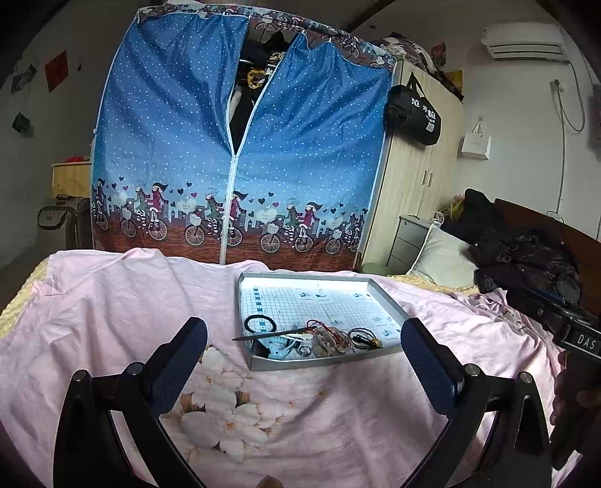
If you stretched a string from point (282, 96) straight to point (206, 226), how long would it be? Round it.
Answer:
around 28 in
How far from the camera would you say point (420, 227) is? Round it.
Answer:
around 49 in
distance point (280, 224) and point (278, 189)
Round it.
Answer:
around 7 in
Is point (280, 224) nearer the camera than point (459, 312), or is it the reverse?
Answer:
point (459, 312)
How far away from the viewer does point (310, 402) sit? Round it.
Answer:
around 11 in
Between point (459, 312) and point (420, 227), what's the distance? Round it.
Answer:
around 33 in
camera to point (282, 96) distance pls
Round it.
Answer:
around 35 in
